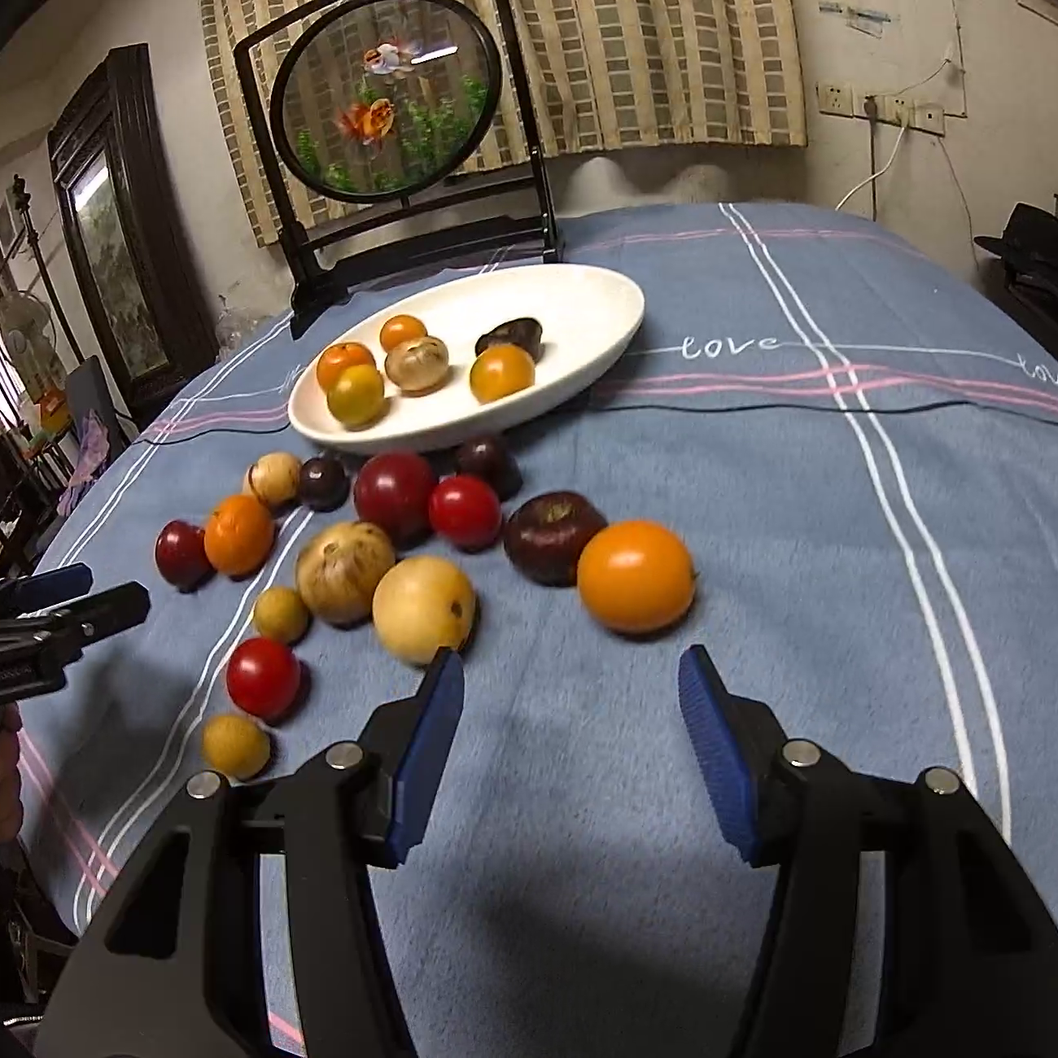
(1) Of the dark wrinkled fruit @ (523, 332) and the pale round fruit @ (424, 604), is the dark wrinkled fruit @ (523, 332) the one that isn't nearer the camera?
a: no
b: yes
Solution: b
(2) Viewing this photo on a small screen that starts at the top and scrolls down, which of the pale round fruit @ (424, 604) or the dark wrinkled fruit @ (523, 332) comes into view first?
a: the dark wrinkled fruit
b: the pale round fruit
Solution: a
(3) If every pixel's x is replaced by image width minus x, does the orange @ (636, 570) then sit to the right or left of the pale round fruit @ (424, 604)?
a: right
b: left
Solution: b
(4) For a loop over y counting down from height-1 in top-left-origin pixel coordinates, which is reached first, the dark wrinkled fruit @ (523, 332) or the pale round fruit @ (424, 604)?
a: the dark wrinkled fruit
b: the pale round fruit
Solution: b
